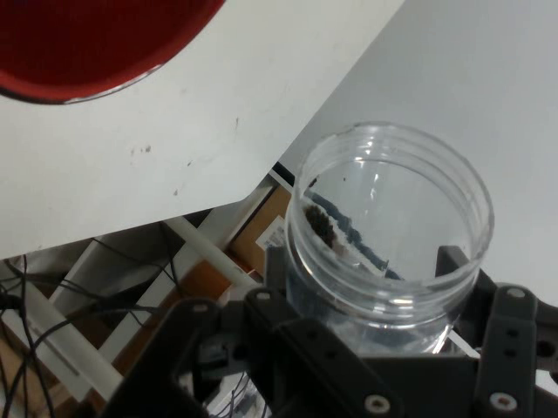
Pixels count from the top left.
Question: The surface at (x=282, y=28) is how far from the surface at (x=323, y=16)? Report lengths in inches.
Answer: About 3.1in.

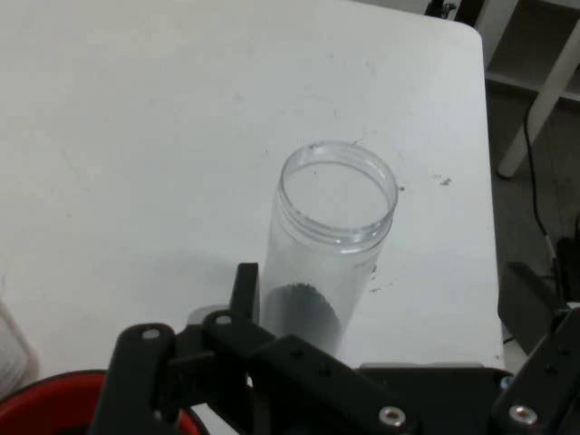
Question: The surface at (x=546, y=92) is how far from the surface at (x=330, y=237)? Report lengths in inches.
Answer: About 38.8in.

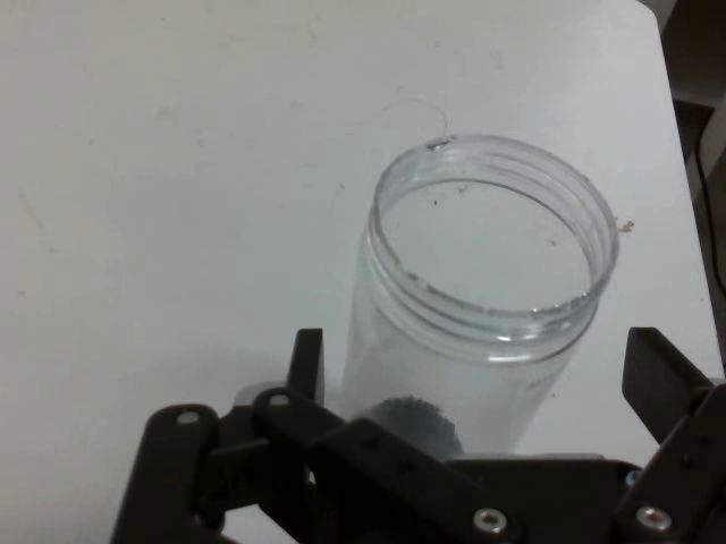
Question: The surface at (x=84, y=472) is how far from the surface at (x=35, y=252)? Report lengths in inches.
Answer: About 5.2in.

